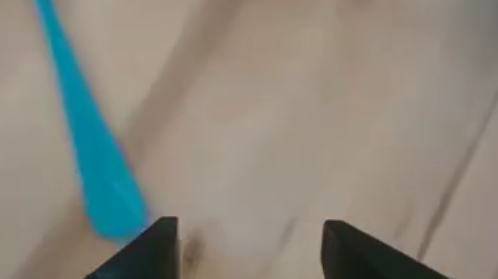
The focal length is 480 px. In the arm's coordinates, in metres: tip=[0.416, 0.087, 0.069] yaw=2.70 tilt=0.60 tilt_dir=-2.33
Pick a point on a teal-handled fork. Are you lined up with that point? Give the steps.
Teal-handled fork: at (78, 130)
Where the gripper would land if lowered straight down: (197, 247)
Gap right in the image ≈ -0.046 m
Gap up in the image ≈ 0.041 m
Image right, in the arm's axes = (cos(yaw), sin(yaw)) = (cos(2.70), sin(2.70)) = (-0.904, 0.427)
Image up, in the arm's axes = (-sin(yaw), cos(yaw)) = (-0.427, -0.904)
Move = gap right · image right + gap up · image up = -0.046 · (-0.904, 0.427) + 0.041 · (-0.427, -0.904) = (0.024, -0.057) m
Target = tip + move = (0.416, 0.087) + (0.024, -0.057) = (0.440, 0.030) m
Distance to move = √(0.024² + (-0.057)²) = 0.062 m
Lined up (within 0.02 m)? 0.062 ≥ 0.02, so no
